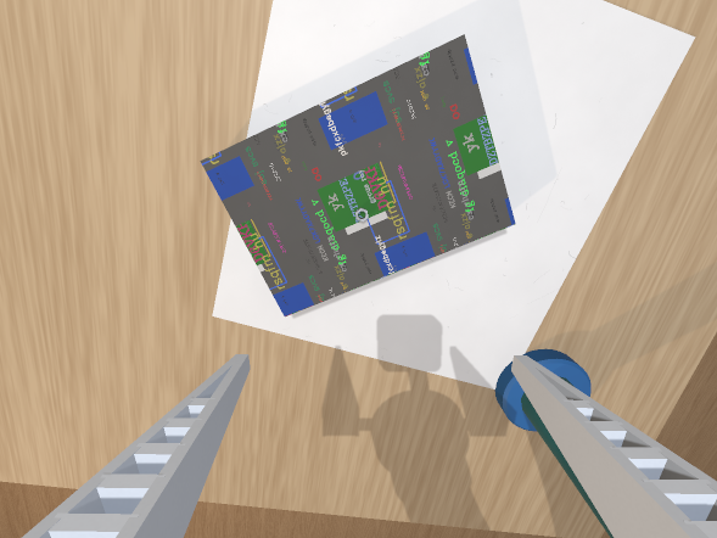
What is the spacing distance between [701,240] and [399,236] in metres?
0.287

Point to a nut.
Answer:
(360, 209)

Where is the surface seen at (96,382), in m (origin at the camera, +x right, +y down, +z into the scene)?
(-0.278, 0.121, 0.346)

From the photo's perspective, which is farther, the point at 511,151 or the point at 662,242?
the point at 662,242

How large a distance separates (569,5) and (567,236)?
0.180 m

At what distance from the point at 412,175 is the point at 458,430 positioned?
0.290 metres

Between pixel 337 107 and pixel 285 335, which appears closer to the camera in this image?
pixel 337 107

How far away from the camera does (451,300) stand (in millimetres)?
332

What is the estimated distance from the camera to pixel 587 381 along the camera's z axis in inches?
13.51

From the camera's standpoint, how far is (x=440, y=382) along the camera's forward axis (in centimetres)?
36.2

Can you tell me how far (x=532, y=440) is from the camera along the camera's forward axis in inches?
15.41

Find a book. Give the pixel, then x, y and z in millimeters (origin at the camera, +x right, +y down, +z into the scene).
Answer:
[374,163], at (12, -82, 263)

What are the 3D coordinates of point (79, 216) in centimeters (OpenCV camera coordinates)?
(-24.9, -4.7, 29.3)

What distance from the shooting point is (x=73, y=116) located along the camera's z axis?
268mm

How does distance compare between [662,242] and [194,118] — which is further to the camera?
[662,242]

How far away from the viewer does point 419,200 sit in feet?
0.895

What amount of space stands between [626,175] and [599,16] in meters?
0.127

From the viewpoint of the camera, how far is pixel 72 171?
28.1 cm

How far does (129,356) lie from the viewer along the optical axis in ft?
1.108
